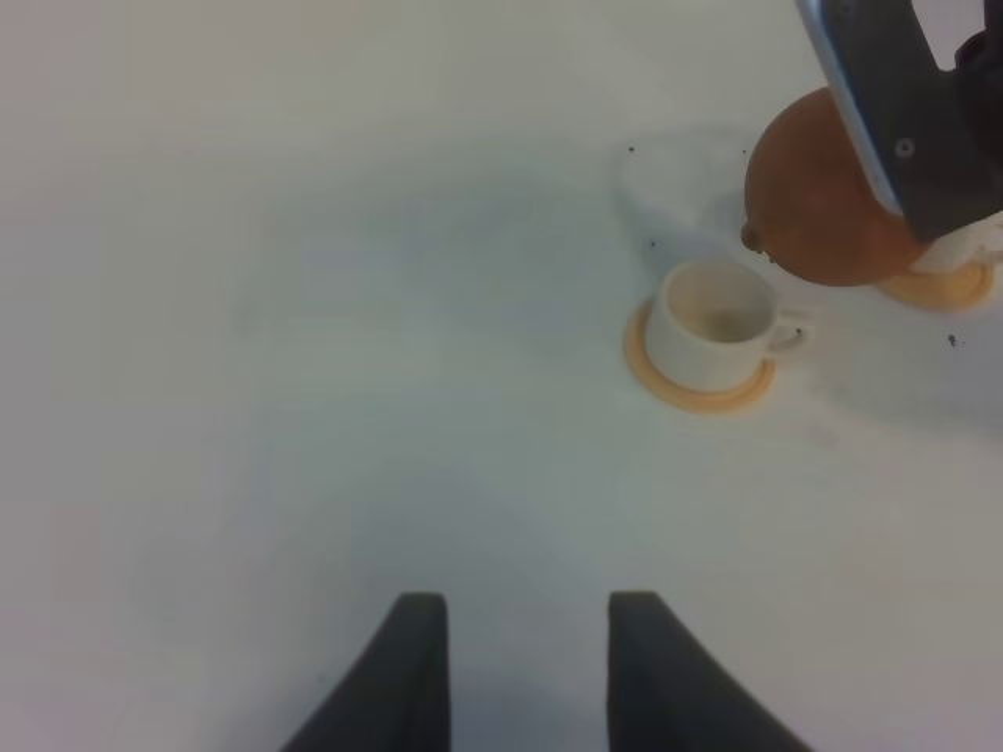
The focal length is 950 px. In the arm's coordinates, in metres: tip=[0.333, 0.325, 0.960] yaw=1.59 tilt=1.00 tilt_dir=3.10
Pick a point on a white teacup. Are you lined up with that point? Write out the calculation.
White teacup: pixel (718, 320)
Where the gripper would land if lowered straight down: below the picture
Offset right in the picture ≈ 0.124 m
Offset up in the picture ≈ 0.239 m
Picture right, in the arm's axes = (cos(yaw), sin(yaw)) = (cos(1.59), sin(1.59)) = (-0.019, 1.000)
Picture up, in the arm's axes = (-sin(yaw), cos(yaw)) = (-1.000, -0.019)
Move = offset right * picture right + offset up * picture up = 0.124 * (-0.019, 1.000) + 0.239 * (-1.000, -0.019) = (-0.241, 0.119) m
New position = tip + move = (0.333, 0.325) + (-0.241, 0.119) = (0.092, 0.444) m
Length of the move = sqrt((-0.241)^2 + 0.119^2) = 0.269 m
Lined up (within 0.02 m)? 0.269 >= 0.02, so no
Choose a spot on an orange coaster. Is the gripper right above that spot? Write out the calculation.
Orange coaster: pixel (706, 403)
Where the gripper would land if lowered straight down: below the picture
Offset right in the picture ≈ 0.117 m
Offset up in the picture ≈ 0.200 m
Picture right, in the arm's axes = (cos(yaw), sin(yaw)) = (cos(1.59), sin(1.59)) = (-0.019, 1.000)
Picture up, in the arm's axes = (-sin(yaw), cos(yaw)) = (-1.000, -0.019)
Move = offset right * picture right + offset up * picture up = 0.117 * (-0.019, 1.000) + 0.200 * (-1.000, -0.019) = (-0.202, 0.113) m
New position = tip + move = (0.333, 0.325) + (-0.202, 0.113) = (0.131, 0.438) m
Length of the move = sqrt((-0.202)^2 + 0.113^2) = 0.231 m
Lined up (within 0.02 m)? 0.231 >= 0.02, so no
